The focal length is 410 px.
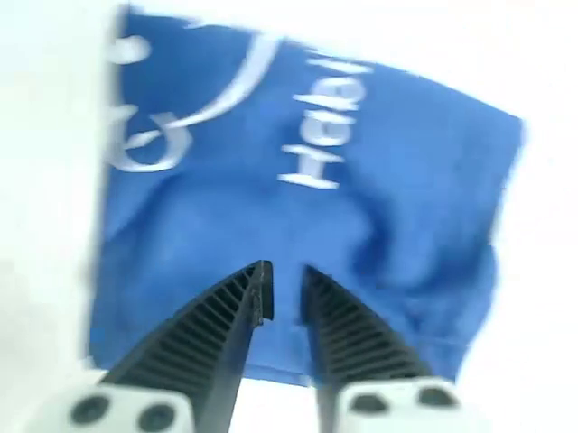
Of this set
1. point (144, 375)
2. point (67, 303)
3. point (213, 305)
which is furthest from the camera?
point (67, 303)

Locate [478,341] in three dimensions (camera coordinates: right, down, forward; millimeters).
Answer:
(92, 63, 208)

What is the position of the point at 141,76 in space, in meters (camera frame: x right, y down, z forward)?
(-0.064, -0.057, 0.167)

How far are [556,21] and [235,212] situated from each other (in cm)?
15.9

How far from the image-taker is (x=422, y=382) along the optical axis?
3.14 inches

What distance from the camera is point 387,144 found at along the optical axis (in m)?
0.179

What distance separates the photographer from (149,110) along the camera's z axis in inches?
6.56

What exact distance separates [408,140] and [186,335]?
0.129 metres

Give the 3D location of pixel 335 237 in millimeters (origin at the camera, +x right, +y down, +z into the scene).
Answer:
(17, 9, 181)

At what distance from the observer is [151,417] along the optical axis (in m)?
0.071

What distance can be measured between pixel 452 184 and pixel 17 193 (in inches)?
7.52

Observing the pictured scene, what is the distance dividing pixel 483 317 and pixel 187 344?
16.4cm

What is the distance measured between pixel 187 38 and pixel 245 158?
0.173 ft

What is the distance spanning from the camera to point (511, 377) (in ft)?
0.705

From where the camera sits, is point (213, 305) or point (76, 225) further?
point (76, 225)

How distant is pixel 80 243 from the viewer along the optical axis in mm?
182

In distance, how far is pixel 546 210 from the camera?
0.636 feet

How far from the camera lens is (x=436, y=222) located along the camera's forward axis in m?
0.191

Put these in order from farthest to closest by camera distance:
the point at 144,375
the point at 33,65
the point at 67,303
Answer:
the point at 67,303 > the point at 33,65 > the point at 144,375

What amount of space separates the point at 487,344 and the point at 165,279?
0.162 metres

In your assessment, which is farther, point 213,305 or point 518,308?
point 518,308

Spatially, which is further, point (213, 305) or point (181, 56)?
point (181, 56)

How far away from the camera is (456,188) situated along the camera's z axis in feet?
0.616
